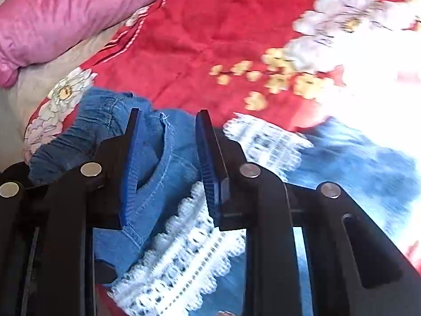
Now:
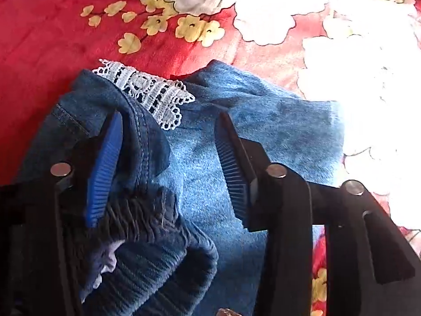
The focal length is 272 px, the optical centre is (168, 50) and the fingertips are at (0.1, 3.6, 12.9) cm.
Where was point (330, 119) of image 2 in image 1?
[415, 166]
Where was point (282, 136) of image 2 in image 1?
[376, 180]
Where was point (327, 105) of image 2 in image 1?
[415, 153]
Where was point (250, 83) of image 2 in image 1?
[357, 135]
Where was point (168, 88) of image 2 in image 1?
[290, 136]
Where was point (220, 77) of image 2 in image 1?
[333, 130]
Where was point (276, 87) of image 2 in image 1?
[377, 139]
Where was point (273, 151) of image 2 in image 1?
[368, 192]
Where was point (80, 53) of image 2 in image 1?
[213, 110]
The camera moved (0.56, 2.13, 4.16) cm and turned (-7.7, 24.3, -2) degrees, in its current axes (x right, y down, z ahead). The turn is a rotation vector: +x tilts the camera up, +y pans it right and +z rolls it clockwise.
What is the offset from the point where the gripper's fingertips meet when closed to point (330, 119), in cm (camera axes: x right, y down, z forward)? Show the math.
Same point in image 1: (415, 166)
Lens distortion: too large to triangulate
Depth by eye ~ 14.5 cm
Right of the camera ~ 10.2 cm
Down from the camera ~ 4.3 cm
Offset = (right, down, depth) - fingertips = (10.2, 4.3, 14.5) - (0.1, 3.6, 12.9) = (10.1, 0.7, 1.6) cm
Would closing now pinch that exact spot? no
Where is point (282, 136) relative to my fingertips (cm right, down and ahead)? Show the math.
Same point in image 1: (376, 180)
Lens distortion: too large to triangulate
Depth by eye ~ 15.1 cm
Right of the camera ~ 7.1 cm
Down from the camera ~ 5.3 cm
Offset = (right, down, depth) - fingertips = (7.1, 5.3, 15.1) - (0.1, 3.6, 12.9) = (7.0, 1.7, 2.2) cm
Would closing now pinch that exact spot? no
